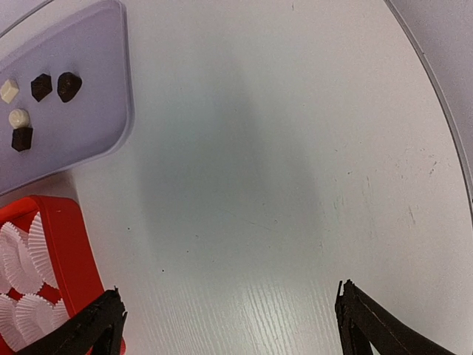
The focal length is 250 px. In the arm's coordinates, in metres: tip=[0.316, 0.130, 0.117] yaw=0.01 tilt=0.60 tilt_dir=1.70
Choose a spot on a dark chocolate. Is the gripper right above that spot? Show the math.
Dark chocolate: at (69, 83)
Going straight down, the gripper lands at: (241, 256)
Gap right in the image ~ -0.186 m
Gap up in the image ~ 0.179 m
Image right, in the arm's axes = (cos(yaw), sin(yaw)) = (cos(0.01), sin(0.01)) = (1.000, 0.010)
Image up, in the arm's axes = (-sin(yaw), cos(yaw)) = (-0.010, 1.000)
Move = gap right * image right + gap up * image up = -0.186 * (1.000, 0.010) + 0.179 * (-0.010, 1.000) = (-0.188, 0.177) m
Target = tip + move = (0.316, 0.130) + (-0.188, 0.177) = (0.128, 0.307) m
Distance to move = sqrt((-0.188)**2 + 0.177**2) = 0.258 m
Lined up (within 0.02 m)? 0.258 >= 0.02, so no
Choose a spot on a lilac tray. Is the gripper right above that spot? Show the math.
Lilac tray: at (77, 131)
Going straight down, the gripper lands at: (241, 256)
Gap right in the image ~ -0.173 m
Gap up in the image ~ 0.124 m
Image right, in the arm's axes = (cos(yaw), sin(yaw)) = (cos(0.01), sin(0.01)) = (1.000, 0.010)
Image up, in the arm's axes = (-sin(yaw), cos(yaw)) = (-0.010, 1.000)
Move = gap right * image right + gap up * image up = -0.173 * (1.000, 0.010) + 0.124 * (-0.010, 1.000) = (-0.174, 0.122) m
Target = tip + move = (0.316, 0.130) + (-0.174, 0.122) = (0.142, 0.252) m
Distance to move = sqrt((-0.174)**2 + 0.122**2) = 0.213 m
Lined up (within 0.02 m)? 0.213 >= 0.02, so no
